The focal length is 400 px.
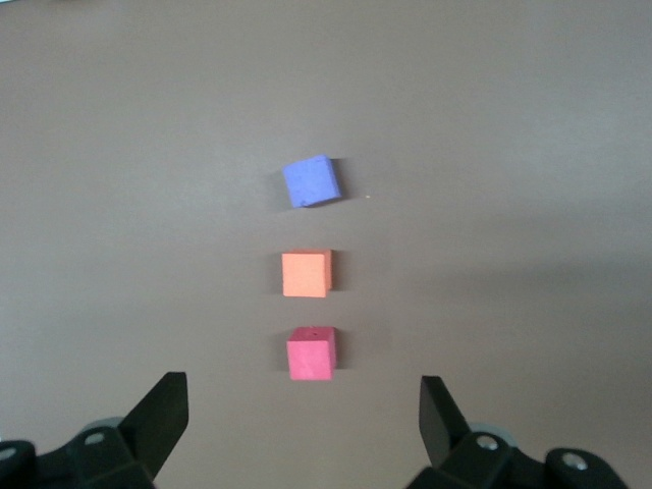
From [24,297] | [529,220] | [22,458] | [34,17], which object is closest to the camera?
[22,458]

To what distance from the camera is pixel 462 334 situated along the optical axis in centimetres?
58.7

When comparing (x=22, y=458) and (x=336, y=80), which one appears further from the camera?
(x=336, y=80)

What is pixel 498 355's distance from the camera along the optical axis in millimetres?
583

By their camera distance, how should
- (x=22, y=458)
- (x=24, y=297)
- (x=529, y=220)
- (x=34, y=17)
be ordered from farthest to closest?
(x=24, y=297) → (x=34, y=17) → (x=529, y=220) → (x=22, y=458)

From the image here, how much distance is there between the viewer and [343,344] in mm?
615

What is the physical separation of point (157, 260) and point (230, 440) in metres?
0.327

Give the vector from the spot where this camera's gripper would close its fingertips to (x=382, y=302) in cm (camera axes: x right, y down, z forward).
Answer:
(9.1, 1.8, 43.3)

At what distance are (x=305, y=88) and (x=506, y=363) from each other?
0.502 m

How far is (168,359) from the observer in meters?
0.659

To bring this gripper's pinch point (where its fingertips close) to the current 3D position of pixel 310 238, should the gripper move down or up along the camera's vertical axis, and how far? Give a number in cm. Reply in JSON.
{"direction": "up", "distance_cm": 7.7}

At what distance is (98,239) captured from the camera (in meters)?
0.648

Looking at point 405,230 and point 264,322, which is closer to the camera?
point 405,230

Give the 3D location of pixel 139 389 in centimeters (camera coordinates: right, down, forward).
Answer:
(-32.7, 24.2, 67.4)

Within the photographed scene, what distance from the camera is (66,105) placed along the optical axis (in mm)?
624

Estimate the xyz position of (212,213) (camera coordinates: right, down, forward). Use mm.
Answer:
(-182, -55, 616)

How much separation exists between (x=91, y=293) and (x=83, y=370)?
140 mm

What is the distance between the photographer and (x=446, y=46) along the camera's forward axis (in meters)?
0.539

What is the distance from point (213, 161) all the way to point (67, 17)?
0.317m

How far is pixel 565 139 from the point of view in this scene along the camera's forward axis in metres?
0.534

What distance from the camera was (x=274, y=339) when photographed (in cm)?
63.0

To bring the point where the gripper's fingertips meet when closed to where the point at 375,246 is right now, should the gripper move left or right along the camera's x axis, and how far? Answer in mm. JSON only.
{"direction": "right", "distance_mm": 79}

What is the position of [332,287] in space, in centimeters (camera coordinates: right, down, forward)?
(0.5, 6.0, 60.6)

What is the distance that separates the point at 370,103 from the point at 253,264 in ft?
0.976

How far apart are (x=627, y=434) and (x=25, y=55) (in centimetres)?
108.3

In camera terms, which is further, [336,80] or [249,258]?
[249,258]

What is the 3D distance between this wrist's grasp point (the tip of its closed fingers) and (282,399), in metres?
0.515
